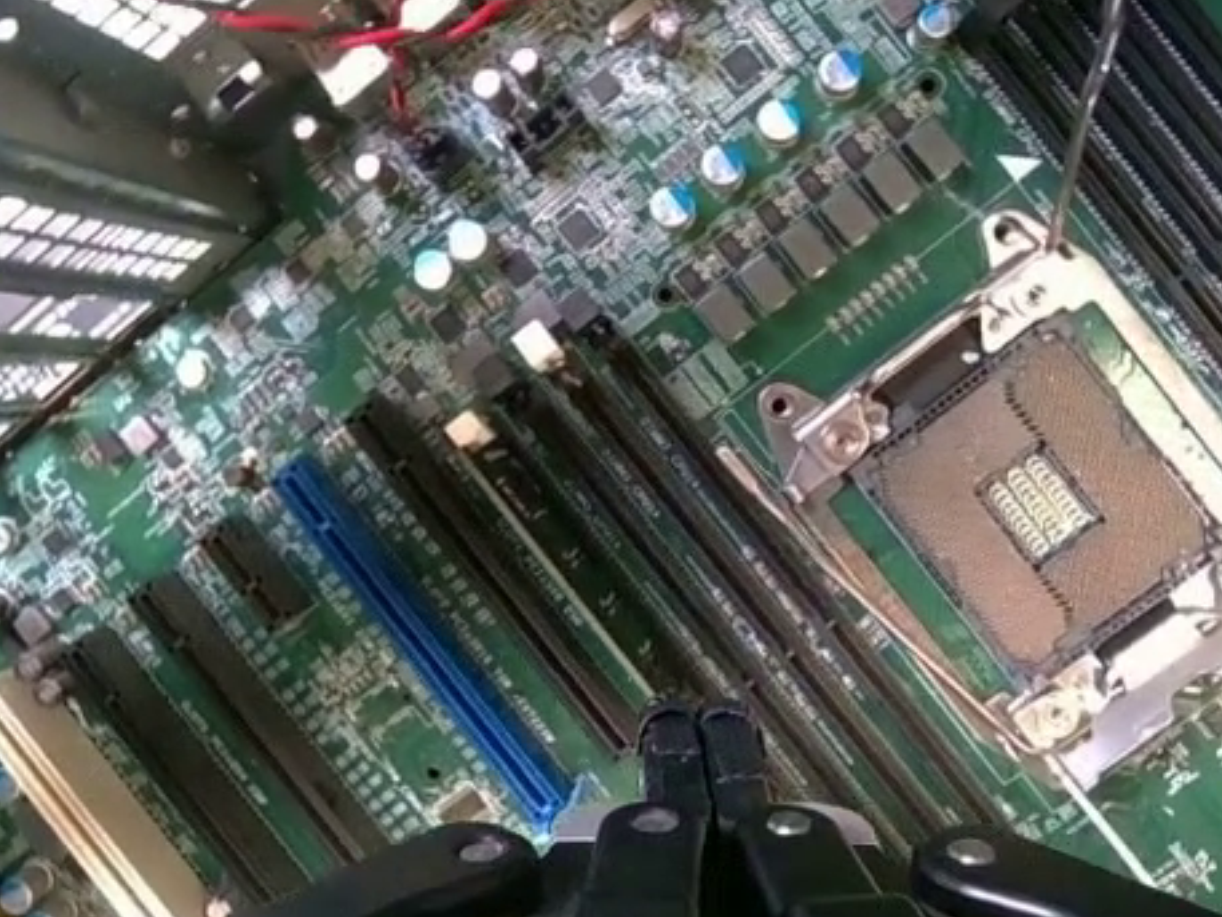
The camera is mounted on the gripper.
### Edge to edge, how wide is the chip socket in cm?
4.8 centimetres.

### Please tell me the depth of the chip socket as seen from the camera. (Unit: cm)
21.1 centimetres.

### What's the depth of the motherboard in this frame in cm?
21.7 centimetres.

